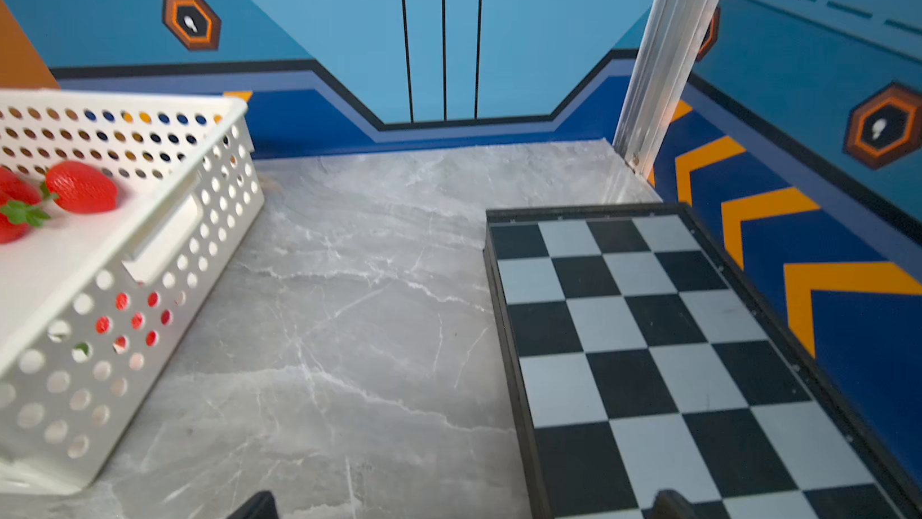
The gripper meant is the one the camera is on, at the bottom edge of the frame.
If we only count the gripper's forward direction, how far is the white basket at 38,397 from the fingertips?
6.0cm.
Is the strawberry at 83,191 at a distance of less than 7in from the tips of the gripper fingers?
Nope.
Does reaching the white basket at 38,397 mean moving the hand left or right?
Left.
